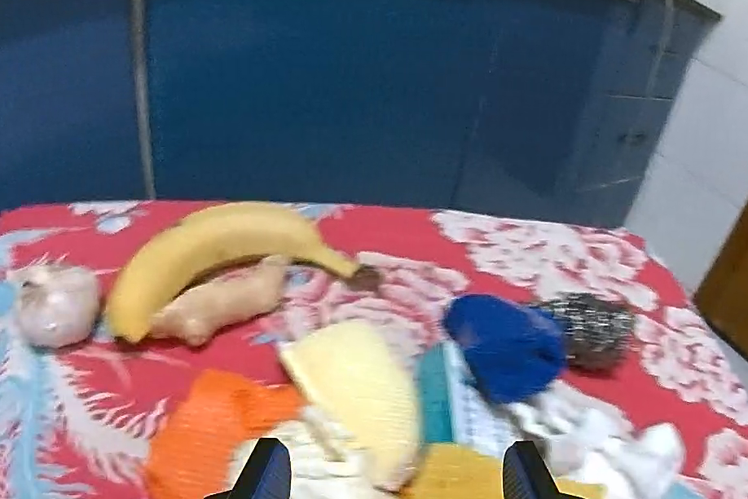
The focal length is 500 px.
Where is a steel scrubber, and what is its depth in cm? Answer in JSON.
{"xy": [600, 326], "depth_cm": 26.4}
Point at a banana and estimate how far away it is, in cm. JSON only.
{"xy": [217, 253], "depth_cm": 28.4}
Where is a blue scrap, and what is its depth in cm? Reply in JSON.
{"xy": [503, 346], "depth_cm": 21.0}
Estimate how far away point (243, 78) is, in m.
0.456
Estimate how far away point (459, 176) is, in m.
0.774
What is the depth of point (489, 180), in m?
0.828
